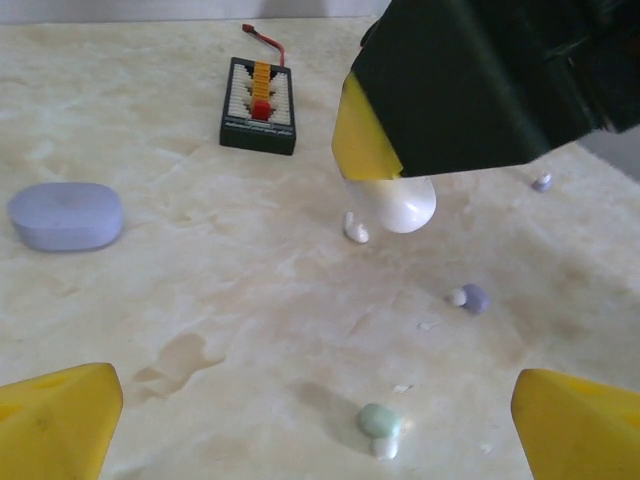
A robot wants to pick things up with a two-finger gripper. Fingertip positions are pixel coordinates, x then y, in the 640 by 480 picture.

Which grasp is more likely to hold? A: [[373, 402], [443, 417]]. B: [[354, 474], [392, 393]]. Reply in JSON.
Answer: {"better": "B", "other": "finger_hits_object"}

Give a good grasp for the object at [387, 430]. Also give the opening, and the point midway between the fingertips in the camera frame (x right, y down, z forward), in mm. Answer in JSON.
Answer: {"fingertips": [[337, 424], [412, 439]], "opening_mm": 42, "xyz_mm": [33, 100, 208]}

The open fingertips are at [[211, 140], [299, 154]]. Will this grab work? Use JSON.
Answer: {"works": false, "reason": "off_balance"}

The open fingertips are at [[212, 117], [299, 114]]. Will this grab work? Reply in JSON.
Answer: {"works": true}

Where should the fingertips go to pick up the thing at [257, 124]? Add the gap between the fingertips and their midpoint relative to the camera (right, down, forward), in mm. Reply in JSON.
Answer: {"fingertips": [[214, 97], [302, 112]], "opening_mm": 89, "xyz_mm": [-55, -140, 398]}

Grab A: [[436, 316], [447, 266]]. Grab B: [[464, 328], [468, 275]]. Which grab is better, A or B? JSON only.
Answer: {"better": "B", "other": "slips"}

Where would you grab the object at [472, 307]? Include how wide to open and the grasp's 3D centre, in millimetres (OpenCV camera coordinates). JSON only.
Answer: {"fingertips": [[463, 319], [468, 281]], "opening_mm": 38, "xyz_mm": [112, 41, 287]}

